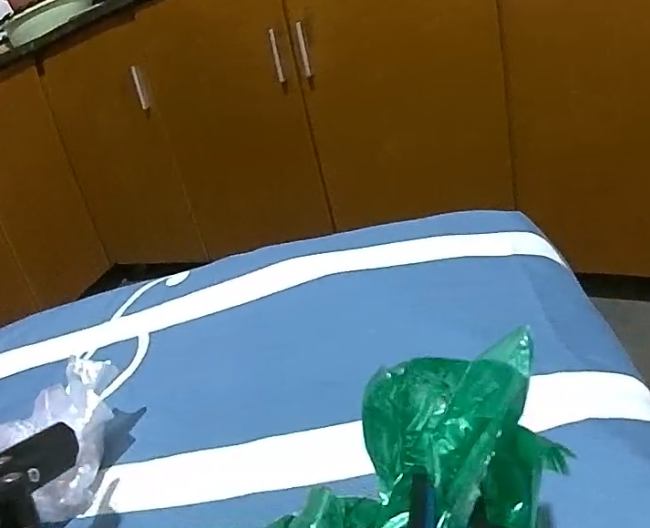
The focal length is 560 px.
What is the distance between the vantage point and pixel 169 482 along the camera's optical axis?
0.219m

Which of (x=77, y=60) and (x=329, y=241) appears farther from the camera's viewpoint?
(x=77, y=60)

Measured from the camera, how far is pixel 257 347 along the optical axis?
28.3 cm

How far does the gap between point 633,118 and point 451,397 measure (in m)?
0.858

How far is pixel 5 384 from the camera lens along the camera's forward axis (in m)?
0.332

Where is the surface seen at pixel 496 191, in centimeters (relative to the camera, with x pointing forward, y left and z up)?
(97.3, -30.3, 13.6)

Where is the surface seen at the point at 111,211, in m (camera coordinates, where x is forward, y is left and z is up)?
(1.436, 0.579, 0.155)

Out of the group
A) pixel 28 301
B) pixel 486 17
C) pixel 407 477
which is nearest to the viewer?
pixel 407 477

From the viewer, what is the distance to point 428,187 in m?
1.031

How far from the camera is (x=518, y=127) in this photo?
0.895m

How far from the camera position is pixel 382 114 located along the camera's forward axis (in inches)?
38.95

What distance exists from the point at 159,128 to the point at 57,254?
0.456m

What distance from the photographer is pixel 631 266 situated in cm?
92.9

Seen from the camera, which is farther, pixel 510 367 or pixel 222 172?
pixel 222 172

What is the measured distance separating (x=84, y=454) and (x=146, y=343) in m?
0.098

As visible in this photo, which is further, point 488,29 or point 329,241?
point 488,29

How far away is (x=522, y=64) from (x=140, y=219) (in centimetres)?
99.2

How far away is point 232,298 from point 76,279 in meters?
1.287

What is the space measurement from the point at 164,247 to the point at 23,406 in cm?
115.2

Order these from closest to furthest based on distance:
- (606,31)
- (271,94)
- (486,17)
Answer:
1. (606,31)
2. (486,17)
3. (271,94)

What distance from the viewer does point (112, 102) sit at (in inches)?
48.73

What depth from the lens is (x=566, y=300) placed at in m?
0.255

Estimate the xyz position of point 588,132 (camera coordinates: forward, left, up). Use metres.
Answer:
(0.841, -0.422, 0.233)
